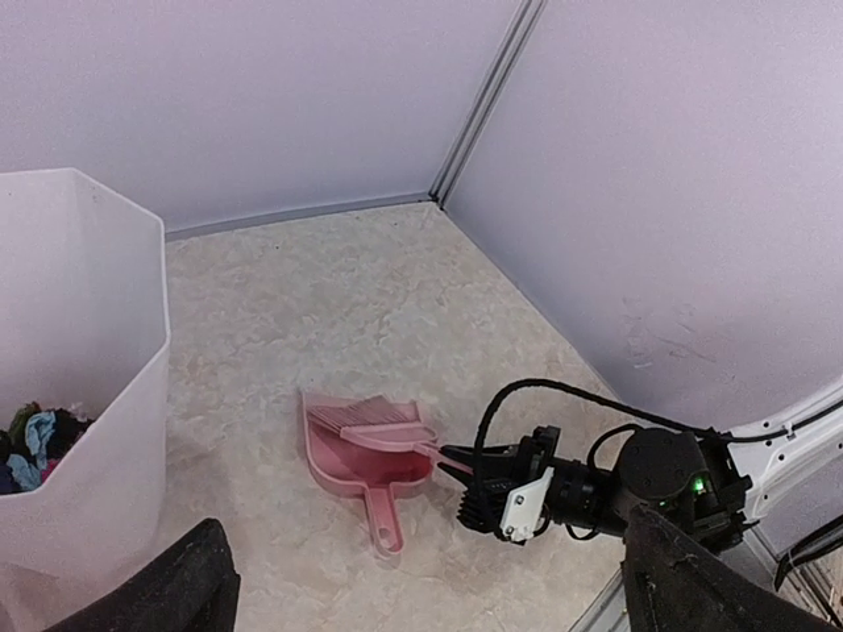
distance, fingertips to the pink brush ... 44.6 cm
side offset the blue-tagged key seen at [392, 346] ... not in view
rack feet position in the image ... no rack feet visible
